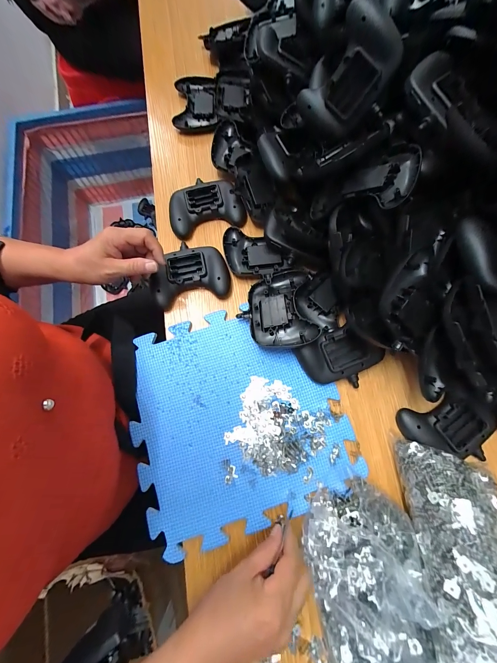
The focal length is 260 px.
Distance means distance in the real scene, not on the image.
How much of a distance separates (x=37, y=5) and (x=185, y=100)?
2.198ft

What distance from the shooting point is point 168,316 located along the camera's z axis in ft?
1.315

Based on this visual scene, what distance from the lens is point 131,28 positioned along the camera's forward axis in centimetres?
69.0

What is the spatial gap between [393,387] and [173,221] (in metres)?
0.420

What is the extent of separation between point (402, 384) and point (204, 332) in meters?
0.295

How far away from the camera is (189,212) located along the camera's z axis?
42.0 centimetres

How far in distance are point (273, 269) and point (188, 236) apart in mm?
150

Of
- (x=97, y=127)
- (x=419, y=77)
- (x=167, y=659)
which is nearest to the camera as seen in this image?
(x=167, y=659)

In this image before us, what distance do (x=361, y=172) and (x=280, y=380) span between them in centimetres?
29.2

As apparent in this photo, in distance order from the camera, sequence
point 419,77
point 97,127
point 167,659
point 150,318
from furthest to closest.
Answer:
1. point 97,127
2. point 150,318
3. point 419,77
4. point 167,659

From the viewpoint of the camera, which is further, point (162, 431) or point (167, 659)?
point (162, 431)

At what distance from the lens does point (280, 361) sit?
1.213ft

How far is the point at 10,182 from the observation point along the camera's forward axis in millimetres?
938

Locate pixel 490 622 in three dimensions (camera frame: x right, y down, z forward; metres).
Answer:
(0.189, 0.226, 0.202)

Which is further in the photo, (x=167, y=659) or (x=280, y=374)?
(x=280, y=374)

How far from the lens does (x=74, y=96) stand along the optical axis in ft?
2.921

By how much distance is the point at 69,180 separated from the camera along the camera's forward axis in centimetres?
111.0

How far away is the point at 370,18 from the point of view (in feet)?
0.978

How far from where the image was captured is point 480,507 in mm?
258

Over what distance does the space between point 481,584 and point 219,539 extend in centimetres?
25.4

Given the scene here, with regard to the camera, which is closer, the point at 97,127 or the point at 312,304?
the point at 312,304

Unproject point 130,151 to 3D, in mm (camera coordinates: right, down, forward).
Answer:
(-469, -717, 1039)

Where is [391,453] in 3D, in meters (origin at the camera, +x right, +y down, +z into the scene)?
(0.185, 0.158, 0.337)
